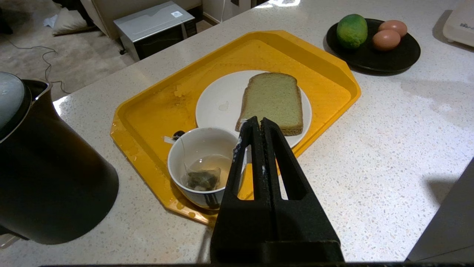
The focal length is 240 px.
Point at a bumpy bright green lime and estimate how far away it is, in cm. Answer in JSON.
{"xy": [351, 26], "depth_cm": 50.2}
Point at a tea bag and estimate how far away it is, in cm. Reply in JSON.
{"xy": [201, 180], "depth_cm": 31.5}
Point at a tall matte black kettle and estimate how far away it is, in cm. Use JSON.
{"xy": [48, 177], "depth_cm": 24.9}
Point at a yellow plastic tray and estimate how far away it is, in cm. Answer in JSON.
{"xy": [155, 107], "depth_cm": 45.2}
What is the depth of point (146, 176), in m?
0.341
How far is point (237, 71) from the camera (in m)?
0.512
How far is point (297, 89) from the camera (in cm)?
43.3
